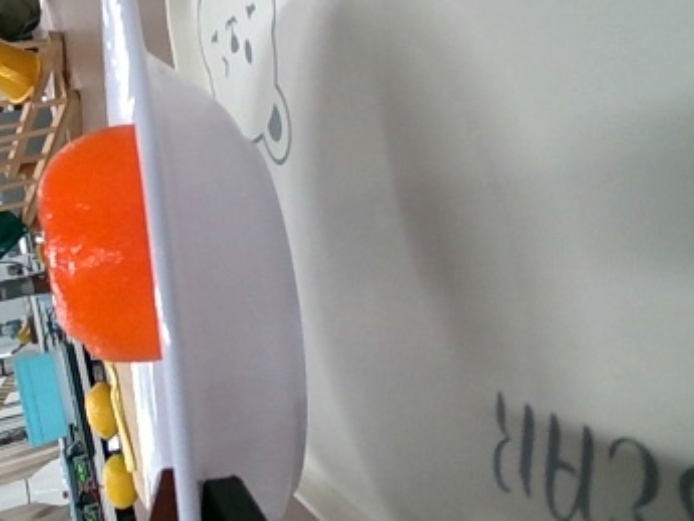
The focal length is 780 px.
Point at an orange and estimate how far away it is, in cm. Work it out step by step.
Location: (91, 188)
Edges: (83, 138), (109, 358)
Size in pixels = √((109 − 83)² + (358 − 138)²) = 222 px
Physical size ≈ 5.9 cm
Depth = focal length × physical size / size in pixels = 780 × 5.9 / 222 = 20.7 cm
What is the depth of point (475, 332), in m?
0.218
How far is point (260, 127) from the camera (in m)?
0.355
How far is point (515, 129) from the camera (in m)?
0.185
